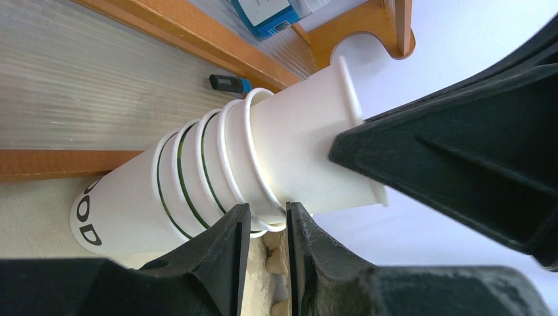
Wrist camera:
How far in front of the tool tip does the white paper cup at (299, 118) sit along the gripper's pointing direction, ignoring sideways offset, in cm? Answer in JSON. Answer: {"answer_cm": 2.4}
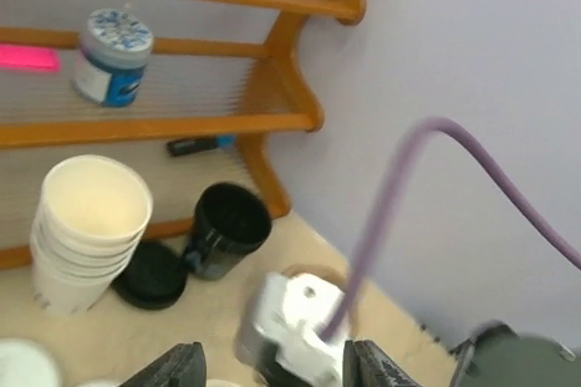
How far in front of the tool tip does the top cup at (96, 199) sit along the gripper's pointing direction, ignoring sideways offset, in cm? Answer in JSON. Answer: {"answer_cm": 27.3}
